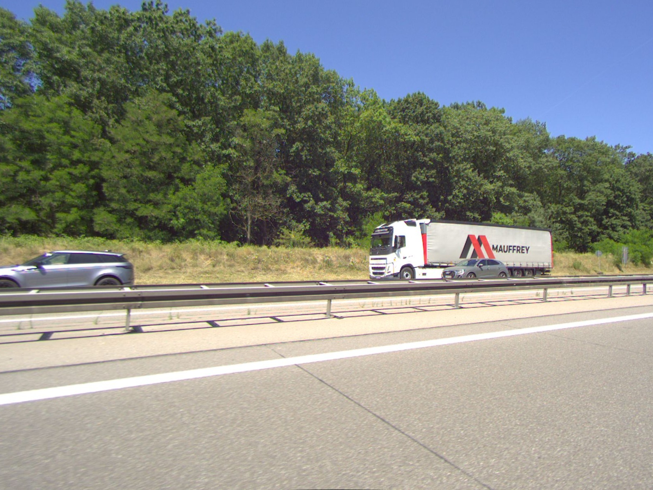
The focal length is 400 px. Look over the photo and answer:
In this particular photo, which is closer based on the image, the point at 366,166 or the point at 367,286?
the point at 367,286

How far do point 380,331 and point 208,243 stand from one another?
24.8 meters

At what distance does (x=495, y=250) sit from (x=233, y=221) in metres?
31.3

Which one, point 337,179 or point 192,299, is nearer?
point 192,299

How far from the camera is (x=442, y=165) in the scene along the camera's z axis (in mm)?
56530

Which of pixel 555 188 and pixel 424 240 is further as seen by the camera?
pixel 555 188

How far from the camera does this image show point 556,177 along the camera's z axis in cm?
7391

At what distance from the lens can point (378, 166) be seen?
53.4 metres

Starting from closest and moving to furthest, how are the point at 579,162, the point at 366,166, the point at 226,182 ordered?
the point at 226,182 → the point at 366,166 → the point at 579,162

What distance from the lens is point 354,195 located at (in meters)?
51.1

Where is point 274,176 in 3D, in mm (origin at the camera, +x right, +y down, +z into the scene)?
(-5256, -6674, 40783)

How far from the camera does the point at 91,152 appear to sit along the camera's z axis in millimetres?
32462

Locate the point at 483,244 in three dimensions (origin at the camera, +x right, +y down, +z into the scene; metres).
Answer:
(11.19, -0.04, 28.33)

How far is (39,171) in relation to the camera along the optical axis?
1234 inches

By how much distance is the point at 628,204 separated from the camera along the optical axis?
2923 inches

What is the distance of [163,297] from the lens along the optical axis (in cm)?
700

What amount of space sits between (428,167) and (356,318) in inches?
1966

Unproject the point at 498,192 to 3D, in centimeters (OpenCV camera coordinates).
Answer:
(2597, -766, 5991)

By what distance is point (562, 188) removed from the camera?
77.2 m

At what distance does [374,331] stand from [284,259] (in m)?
24.4

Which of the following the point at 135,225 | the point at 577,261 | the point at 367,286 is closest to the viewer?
the point at 367,286

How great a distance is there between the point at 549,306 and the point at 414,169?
148 ft

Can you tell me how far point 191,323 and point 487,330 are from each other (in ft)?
18.0
